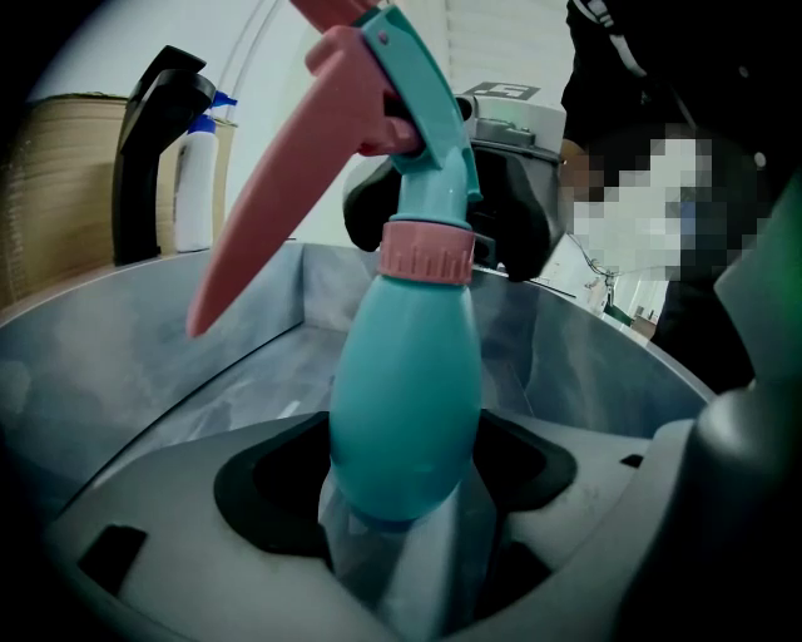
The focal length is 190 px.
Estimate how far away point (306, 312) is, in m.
0.30
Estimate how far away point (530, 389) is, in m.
0.20
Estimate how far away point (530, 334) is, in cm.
22.6
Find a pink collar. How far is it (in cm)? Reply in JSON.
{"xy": [425, 251], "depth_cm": 5.5}
